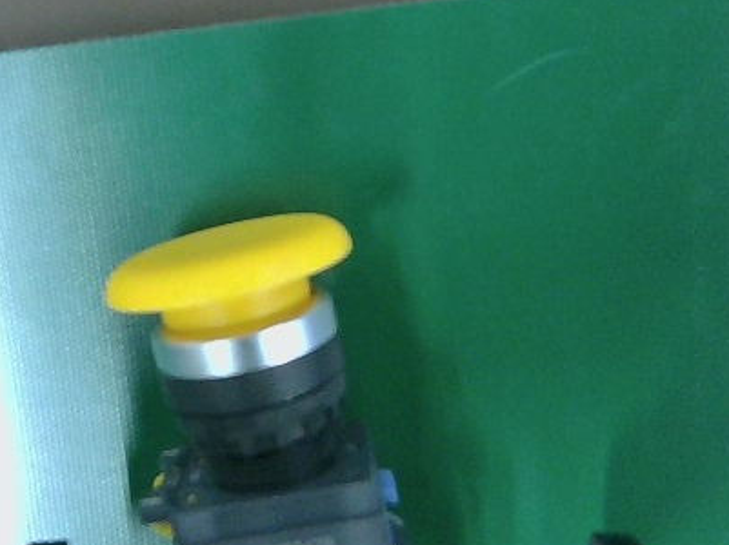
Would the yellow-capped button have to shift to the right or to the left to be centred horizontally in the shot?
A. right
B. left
A
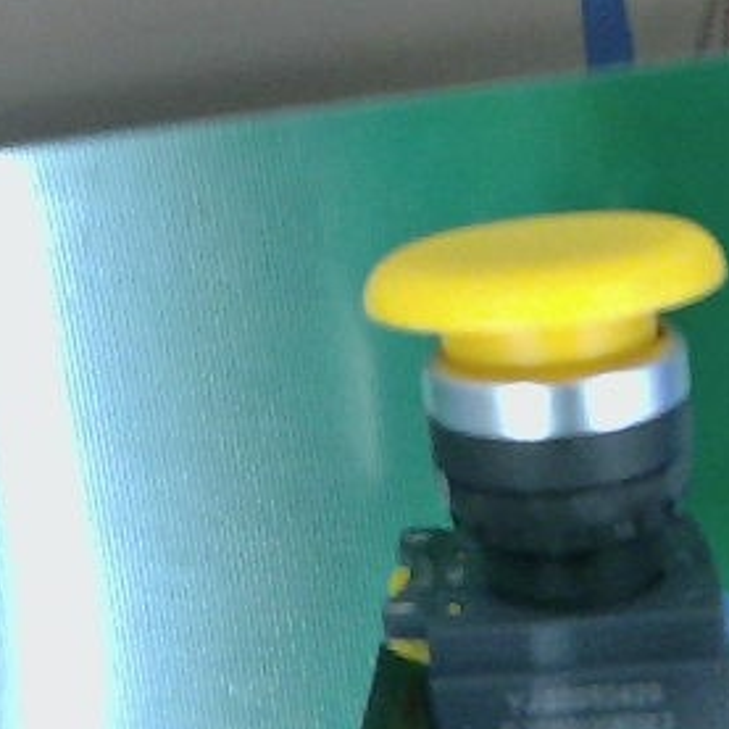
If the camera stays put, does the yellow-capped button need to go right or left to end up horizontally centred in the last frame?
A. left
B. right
A
